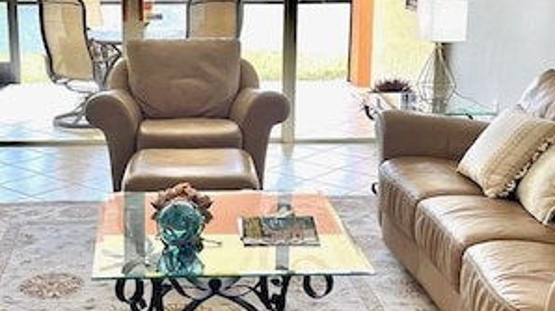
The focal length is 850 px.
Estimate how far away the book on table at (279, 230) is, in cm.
312.9
